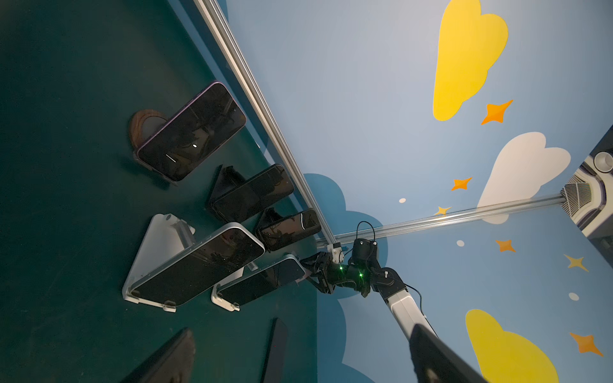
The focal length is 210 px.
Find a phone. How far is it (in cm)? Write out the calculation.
Pixel: (211, 118)
Endpoints: (152, 169), (233, 99)
Size in the image = √((233 - 152)² + (169 - 99)²) = 107 px
Actual size ≈ 14.3 cm
Depth = focal length × actual size / size in the image = 210 × 14.3 / 107 = 28.1 cm
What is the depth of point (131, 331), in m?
0.245
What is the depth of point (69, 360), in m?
0.195
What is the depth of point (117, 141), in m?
0.269
